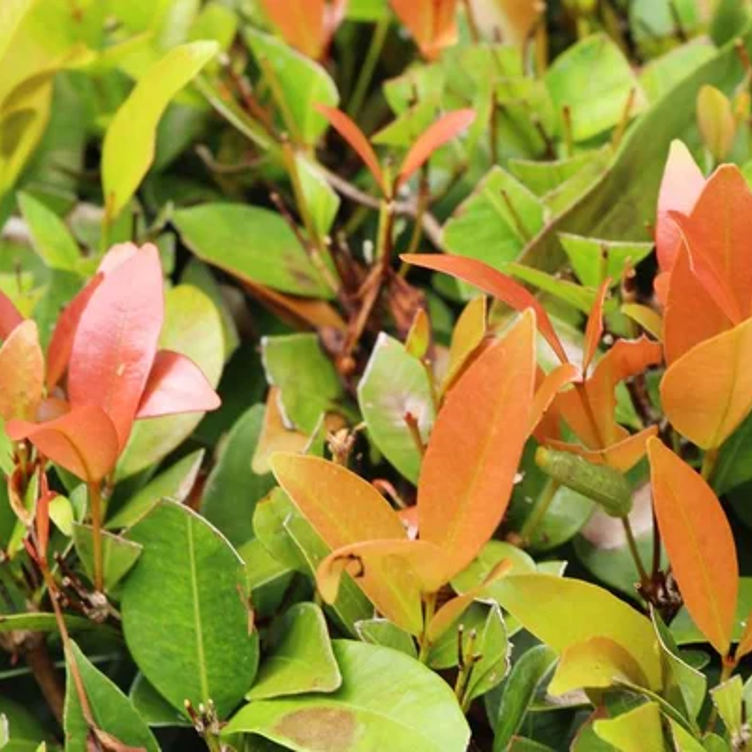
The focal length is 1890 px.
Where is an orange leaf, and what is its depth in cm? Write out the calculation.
Location: (478, 448)
Edges: (450, 572), (525, 313)
Size in pixels = √((525 − 450)² + (572 − 313)²) = 270 px
Physical size ≈ 5.0 cm
Depth = focal length × physical size ÷ size in pixels = 1890 × 5.0 ÷ 270 = 35.0 cm
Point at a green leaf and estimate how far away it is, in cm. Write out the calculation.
Location: (188, 611)
Edges: (162, 502), (222, 715)
Size in pixels = √((222 − 162)² + (715 − 502)²) = 221 px
Physical size ≈ 4.5 cm
Depth = focal length × physical size ÷ size in pixels = 1890 × 4.5 ÷ 221 = 38.5 cm
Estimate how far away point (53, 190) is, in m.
0.502
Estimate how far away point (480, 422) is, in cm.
34.9
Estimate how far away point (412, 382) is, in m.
0.407
